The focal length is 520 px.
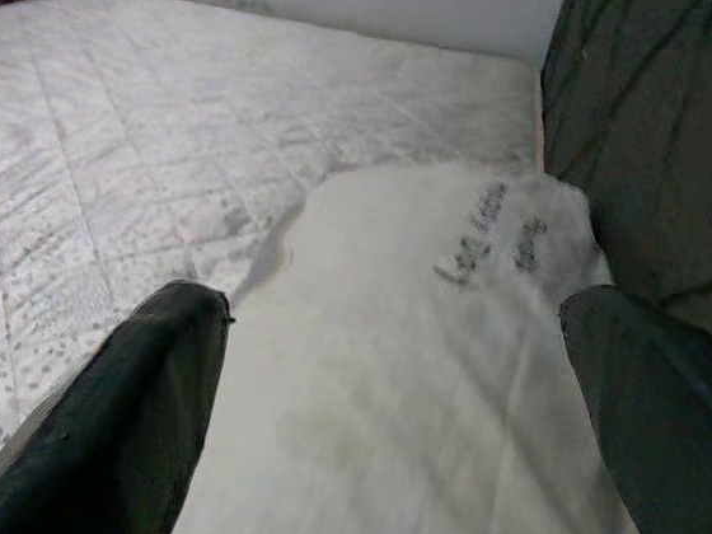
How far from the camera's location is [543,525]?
0.782 feet

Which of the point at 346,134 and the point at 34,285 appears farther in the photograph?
the point at 346,134

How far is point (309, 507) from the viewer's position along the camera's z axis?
0.242 meters

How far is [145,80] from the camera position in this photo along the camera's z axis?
3.151 feet

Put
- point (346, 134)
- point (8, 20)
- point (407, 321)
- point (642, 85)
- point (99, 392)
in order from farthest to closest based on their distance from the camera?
point (8, 20) > point (346, 134) > point (642, 85) > point (407, 321) > point (99, 392)

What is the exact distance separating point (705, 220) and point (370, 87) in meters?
0.802

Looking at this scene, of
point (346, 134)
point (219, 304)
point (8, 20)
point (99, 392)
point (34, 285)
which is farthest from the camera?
point (8, 20)

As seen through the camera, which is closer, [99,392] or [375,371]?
[99,392]

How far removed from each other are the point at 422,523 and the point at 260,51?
107.7cm

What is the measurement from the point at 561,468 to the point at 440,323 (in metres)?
0.107

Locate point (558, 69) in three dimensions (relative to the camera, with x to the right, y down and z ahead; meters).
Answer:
(0.366, -0.356, 0.939)

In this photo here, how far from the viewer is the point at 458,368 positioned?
30.0cm

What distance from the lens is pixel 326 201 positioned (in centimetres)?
45.5

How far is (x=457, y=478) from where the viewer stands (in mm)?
249

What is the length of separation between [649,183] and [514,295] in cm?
15.7

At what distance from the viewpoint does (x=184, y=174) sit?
29.27 inches

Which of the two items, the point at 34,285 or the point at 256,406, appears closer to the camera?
the point at 256,406

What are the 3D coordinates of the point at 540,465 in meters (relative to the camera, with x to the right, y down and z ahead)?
(0.093, 0.100, 0.260)

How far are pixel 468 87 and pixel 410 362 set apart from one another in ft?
2.898

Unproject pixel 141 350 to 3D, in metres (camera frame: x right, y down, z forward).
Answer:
(-0.028, 0.011, 0.069)

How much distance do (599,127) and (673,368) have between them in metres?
0.582

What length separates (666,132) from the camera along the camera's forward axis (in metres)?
0.397

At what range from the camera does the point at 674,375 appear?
2.76 inches
